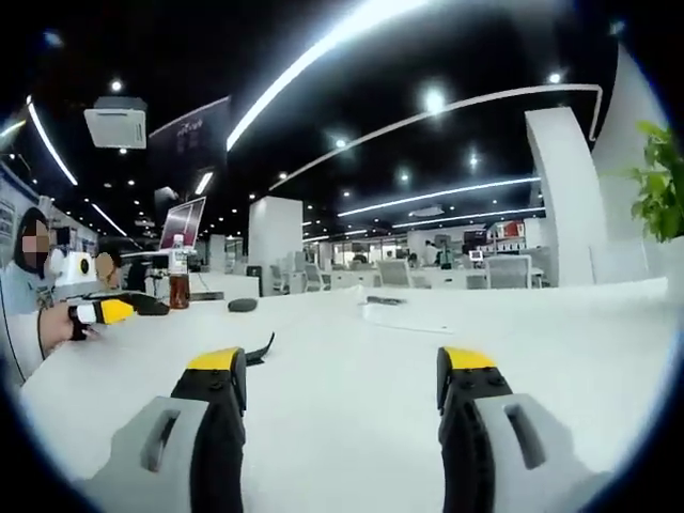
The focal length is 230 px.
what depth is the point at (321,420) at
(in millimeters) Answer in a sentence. Measured from the camera, the point at (321,420) is 145 mm away.
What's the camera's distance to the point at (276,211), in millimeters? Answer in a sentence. In camera coordinates, the point at (276,211) has a depth of 4997 mm.
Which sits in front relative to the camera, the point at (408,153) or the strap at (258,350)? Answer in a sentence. In the depth comparison of the point at (408,153) and the strap at (258,350), the closer one is the strap at (258,350).
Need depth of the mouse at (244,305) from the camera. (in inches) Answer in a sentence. From the lens, the mouse at (244,305) is about 22.5 in away.
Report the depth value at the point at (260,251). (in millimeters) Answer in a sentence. In camera coordinates, the point at (260,251) has a depth of 4738 mm.
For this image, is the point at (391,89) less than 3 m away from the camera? Yes
